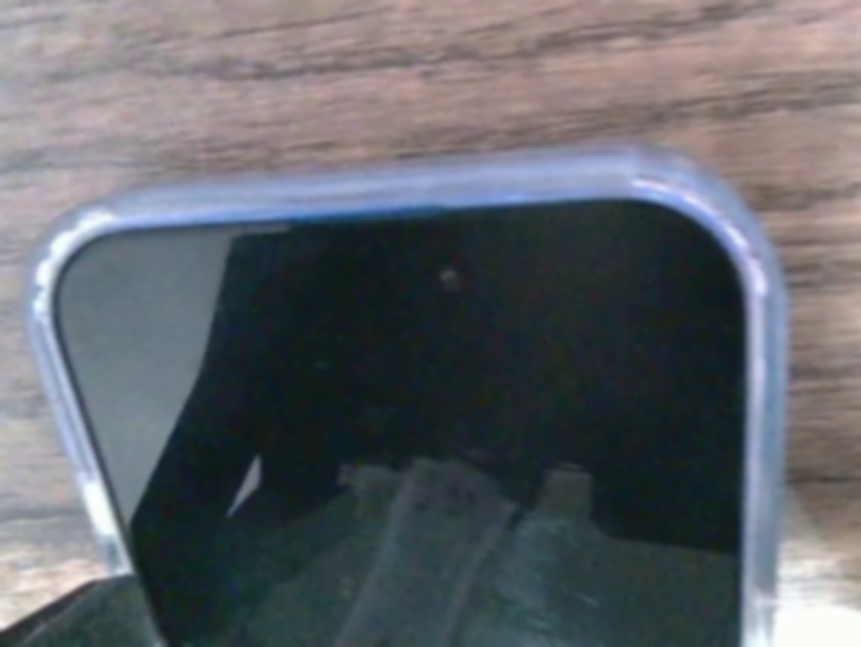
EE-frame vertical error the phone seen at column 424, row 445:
up 2.6 cm
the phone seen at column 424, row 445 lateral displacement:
left 1.0 cm
